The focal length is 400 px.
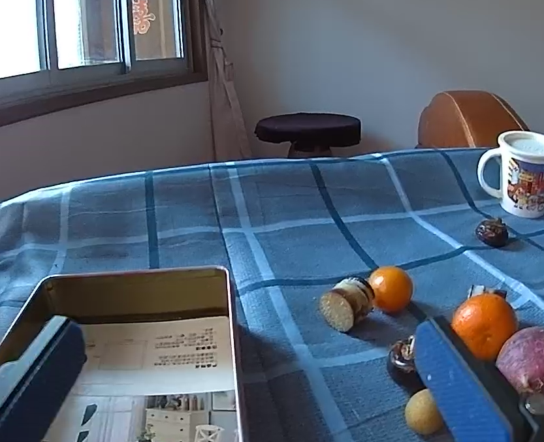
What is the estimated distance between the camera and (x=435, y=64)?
222.7cm

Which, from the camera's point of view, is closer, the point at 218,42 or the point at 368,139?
the point at 218,42

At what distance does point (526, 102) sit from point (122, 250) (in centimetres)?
262.5

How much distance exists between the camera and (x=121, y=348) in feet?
0.880

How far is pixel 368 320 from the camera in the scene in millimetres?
300

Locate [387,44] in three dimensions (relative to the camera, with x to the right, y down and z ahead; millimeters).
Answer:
(742, -1098, 2268)

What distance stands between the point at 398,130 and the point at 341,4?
89.7 cm

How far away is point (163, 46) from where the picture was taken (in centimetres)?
211.7

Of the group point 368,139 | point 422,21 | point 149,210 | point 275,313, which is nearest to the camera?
point 275,313

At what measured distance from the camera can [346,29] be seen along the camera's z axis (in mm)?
2301

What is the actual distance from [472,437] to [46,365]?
10.4 cm

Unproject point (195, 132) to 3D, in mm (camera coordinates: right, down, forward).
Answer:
(-456, -531, 2323)

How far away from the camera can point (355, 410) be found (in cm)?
21.5

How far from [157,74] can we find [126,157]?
523mm

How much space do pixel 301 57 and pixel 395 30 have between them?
2.119 feet

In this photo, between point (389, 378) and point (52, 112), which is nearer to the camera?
point (389, 378)

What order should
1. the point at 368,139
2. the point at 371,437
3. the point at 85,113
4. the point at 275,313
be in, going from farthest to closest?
the point at 368,139 > the point at 85,113 > the point at 275,313 > the point at 371,437

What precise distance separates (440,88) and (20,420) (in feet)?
8.630

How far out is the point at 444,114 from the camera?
5.062 feet

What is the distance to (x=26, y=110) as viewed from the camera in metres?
1.124

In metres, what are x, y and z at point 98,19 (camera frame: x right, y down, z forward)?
(-0.787, -0.923, 1.535)

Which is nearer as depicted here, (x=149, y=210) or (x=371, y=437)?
(x=371, y=437)

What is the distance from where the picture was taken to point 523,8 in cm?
189.5
